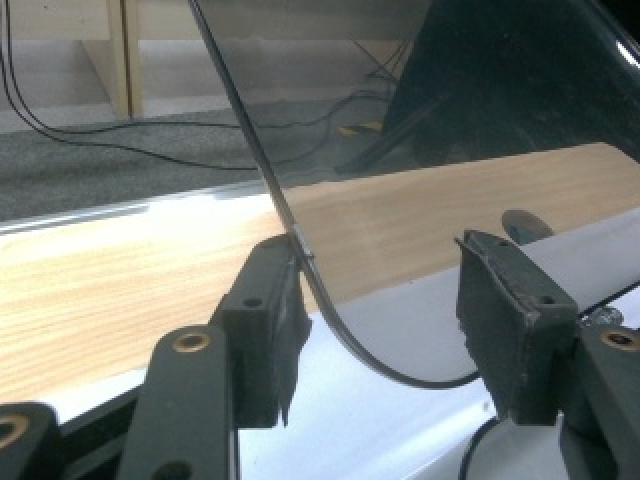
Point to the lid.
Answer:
(475, 111)

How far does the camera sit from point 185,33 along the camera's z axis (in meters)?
1.213

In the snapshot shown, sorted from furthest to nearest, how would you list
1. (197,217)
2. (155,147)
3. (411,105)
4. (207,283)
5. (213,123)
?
(213,123), (155,147), (197,217), (207,283), (411,105)

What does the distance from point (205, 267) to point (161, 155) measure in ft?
3.674

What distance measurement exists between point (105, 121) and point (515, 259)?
141.3 centimetres

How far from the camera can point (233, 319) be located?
0.240ft

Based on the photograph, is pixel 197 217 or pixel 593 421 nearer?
pixel 593 421

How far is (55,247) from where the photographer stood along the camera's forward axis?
22.2 centimetres

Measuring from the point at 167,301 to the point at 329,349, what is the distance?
8.3cm

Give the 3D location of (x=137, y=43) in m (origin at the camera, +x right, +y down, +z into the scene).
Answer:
(-0.483, -0.522, 1.165)

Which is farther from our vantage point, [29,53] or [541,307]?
[29,53]

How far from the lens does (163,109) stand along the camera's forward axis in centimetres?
138.6

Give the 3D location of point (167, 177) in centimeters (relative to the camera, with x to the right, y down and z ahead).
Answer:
(-41.7, -17.2, 120.5)

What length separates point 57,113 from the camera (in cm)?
125.0

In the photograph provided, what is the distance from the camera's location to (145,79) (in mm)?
1446

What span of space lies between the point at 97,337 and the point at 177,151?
46.18 inches

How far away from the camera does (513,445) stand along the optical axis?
187mm

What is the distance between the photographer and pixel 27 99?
125.5 cm
